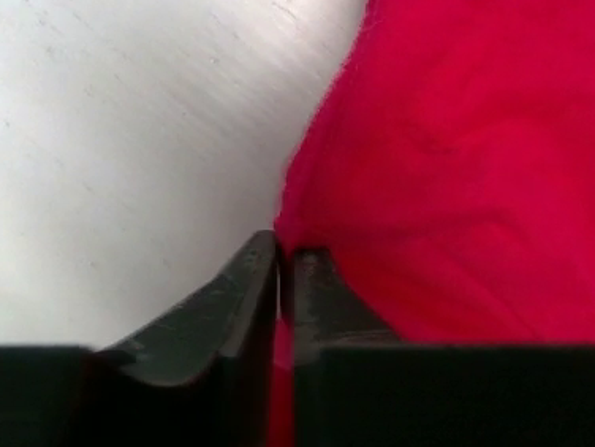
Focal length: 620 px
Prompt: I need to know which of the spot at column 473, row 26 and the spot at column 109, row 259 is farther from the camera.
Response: The spot at column 109, row 259 lies farther out.

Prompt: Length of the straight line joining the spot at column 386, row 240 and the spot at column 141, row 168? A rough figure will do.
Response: It's about 9cm.

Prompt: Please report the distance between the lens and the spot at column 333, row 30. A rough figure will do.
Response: It's 19cm away.

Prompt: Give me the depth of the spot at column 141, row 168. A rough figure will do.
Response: I'd estimate 21cm.

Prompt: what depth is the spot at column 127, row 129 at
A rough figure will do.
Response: Its depth is about 21cm.

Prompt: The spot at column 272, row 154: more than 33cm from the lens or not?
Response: no

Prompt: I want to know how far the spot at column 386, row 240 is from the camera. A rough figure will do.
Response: About 19cm from the camera.

